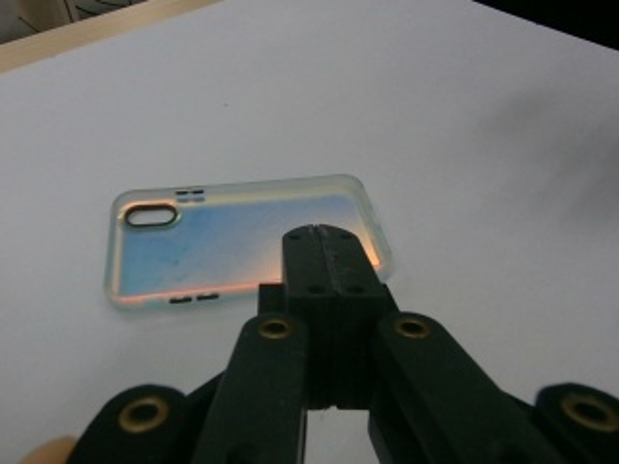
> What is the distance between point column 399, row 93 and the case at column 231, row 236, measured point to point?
Approx. 199 millimeters
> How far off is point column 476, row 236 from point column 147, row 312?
Approx. 187 millimeters
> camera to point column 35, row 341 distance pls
Approx. 181 millimeters
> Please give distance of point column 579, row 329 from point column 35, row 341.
Approx. 261 millimeters
